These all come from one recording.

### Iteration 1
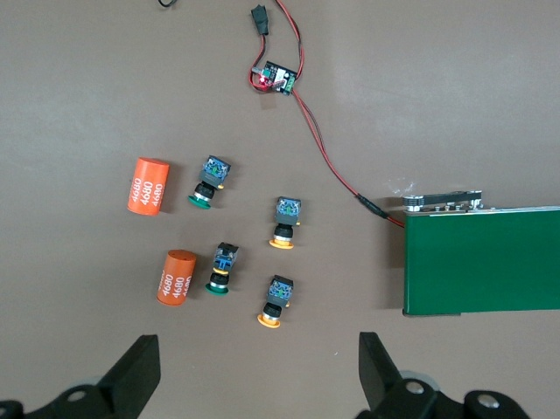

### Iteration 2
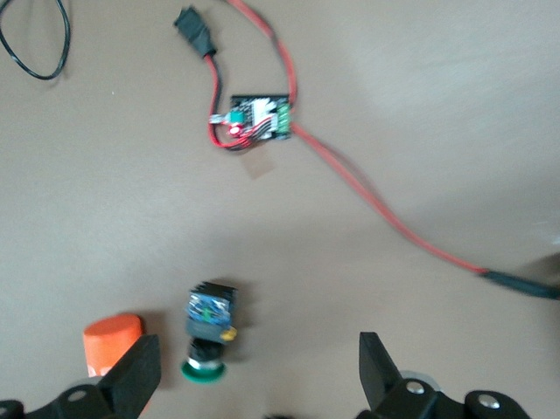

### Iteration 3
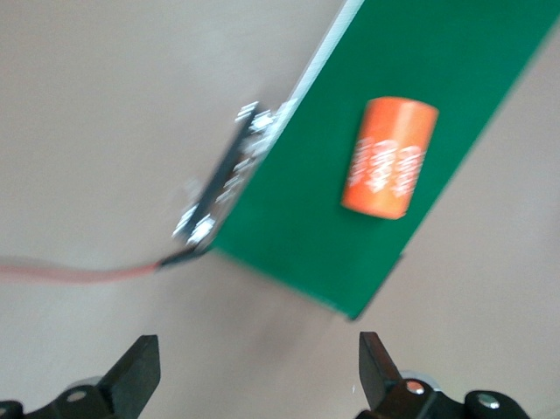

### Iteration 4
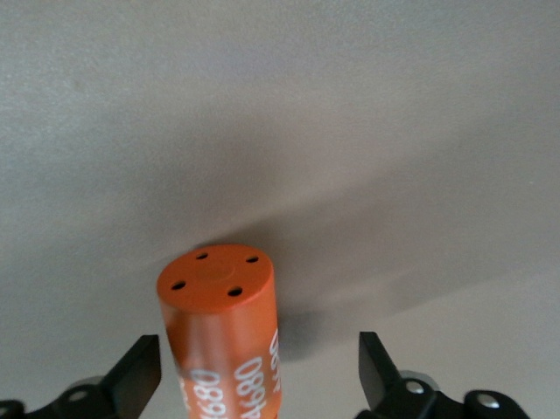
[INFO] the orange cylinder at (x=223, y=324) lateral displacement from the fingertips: left: 1.0cm
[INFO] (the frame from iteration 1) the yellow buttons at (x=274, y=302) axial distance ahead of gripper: 36.7cm
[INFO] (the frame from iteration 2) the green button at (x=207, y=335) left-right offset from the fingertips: left: 5.2cm
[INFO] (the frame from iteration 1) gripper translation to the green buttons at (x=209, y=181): left: 10.0cm; up: 8.0cm; forward: 35.3cm
